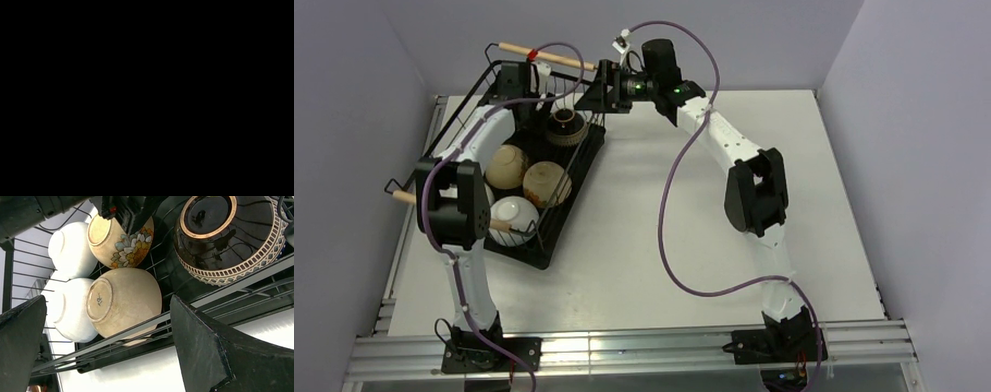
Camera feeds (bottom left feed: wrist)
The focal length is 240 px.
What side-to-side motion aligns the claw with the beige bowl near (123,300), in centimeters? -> From here, 1.4 cm to the right.
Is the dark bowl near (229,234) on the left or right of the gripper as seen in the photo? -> I'm going with right.
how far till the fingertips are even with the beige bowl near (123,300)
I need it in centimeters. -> Estimated 8.4 cm.
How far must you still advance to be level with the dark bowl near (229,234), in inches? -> About 3.2 in.
